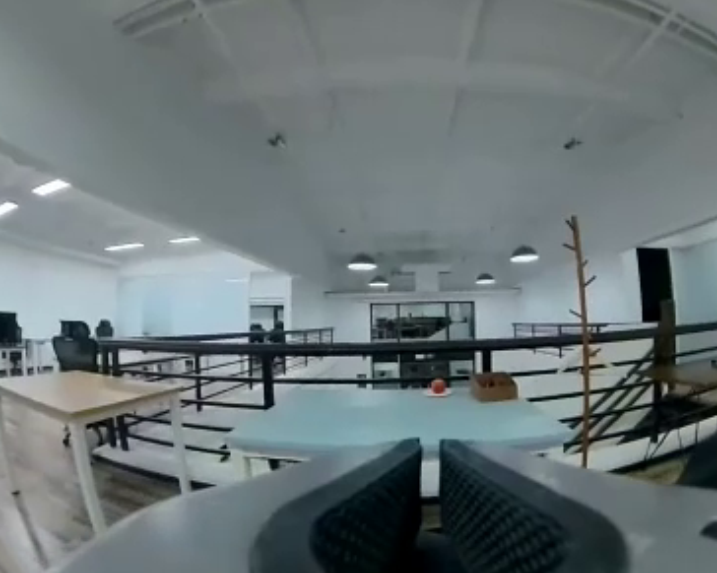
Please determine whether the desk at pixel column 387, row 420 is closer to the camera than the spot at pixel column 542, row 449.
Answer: No
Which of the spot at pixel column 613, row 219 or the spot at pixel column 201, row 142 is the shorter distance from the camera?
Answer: The spot at pixel column 201, row 142
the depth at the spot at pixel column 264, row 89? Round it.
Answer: Approx. 3.1 m
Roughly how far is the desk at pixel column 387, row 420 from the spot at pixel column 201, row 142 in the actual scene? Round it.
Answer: Approx. 3.6 m
